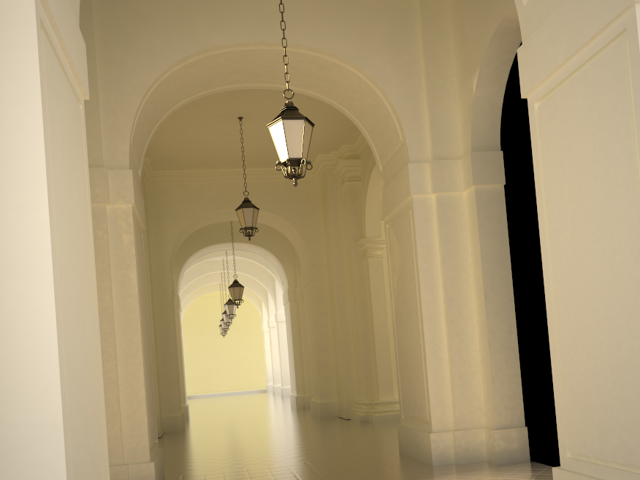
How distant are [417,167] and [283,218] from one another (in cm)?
867

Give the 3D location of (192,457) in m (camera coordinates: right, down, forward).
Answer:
(-2.20, 3.72, 10.58)

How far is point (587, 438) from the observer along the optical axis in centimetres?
475

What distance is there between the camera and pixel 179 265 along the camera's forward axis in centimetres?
2085

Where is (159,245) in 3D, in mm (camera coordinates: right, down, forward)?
(-4061, 162, 16410)

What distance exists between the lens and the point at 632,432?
13.9ft

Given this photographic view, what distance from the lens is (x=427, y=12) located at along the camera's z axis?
9126 mm

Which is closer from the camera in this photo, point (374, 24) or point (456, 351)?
point (456, 351)

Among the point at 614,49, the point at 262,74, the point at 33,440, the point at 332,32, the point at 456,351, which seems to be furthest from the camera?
the point at 262,74

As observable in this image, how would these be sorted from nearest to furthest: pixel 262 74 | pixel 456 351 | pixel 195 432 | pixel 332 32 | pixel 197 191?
pixel 456 351 < pixel 332 32 < pixel 262 74 < pixel 195 432 < pixel 197 191

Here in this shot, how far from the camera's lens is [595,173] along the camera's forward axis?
15.5 feet

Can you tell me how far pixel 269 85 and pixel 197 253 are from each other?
1222 cm

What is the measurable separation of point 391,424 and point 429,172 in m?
6.79

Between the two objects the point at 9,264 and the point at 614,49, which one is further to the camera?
the point at 614,49

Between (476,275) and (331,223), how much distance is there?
8111mm

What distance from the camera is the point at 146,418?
752cm

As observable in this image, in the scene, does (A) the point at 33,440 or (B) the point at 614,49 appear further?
(B) the point at 614,49

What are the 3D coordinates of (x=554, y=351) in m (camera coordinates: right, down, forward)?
(1.95, 0.91, 5.22)

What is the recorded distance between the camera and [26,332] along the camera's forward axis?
3310 mm

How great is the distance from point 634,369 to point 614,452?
2.22 feet

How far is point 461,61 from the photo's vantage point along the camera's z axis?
882 centimetres

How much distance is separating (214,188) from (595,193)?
43.1 ft

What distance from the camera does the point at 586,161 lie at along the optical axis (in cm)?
484
